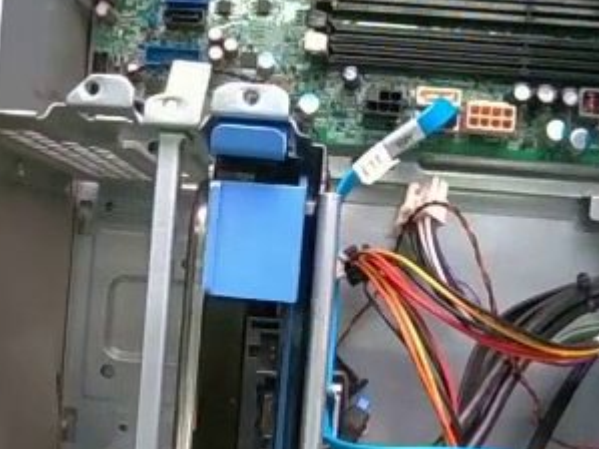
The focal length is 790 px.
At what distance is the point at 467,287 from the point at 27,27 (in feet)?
0.603

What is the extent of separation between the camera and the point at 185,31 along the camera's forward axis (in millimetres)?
327

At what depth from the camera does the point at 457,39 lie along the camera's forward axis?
0.323m

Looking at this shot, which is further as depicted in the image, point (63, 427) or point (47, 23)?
point (63, 427)

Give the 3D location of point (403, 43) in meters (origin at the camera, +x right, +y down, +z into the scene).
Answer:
(0.041, -0.071, 0.322)

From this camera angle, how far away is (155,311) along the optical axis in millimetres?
183

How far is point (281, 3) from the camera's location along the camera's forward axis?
0.328 metres

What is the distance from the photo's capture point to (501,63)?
1.057 ft

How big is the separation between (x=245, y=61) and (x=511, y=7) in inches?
4.24

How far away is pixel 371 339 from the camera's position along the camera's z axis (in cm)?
33.7

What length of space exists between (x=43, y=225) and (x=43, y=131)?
86 mm

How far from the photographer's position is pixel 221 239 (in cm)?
18.1

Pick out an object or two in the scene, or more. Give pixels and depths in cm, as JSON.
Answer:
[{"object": "disk", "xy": [239, 425], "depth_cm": 18.3}]

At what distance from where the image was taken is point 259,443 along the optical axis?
0.184 metres

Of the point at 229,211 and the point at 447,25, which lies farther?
the point at 447,25

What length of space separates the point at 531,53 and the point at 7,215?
0.209 metres

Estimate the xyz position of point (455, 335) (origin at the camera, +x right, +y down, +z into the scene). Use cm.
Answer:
(6.3, 4.5, 32.2)

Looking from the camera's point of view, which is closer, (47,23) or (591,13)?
(47,23)
